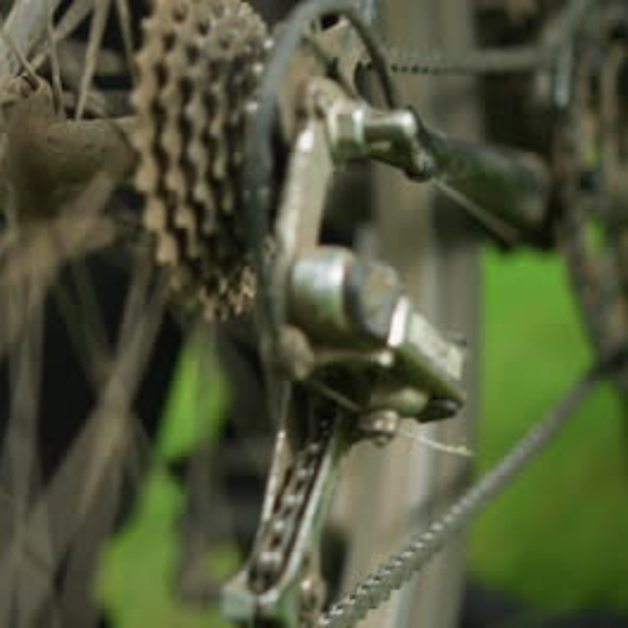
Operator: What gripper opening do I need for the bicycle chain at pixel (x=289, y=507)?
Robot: 0.9 cm
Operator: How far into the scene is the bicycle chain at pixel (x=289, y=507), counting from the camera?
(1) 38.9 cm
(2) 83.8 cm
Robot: (2) 83.8 cm
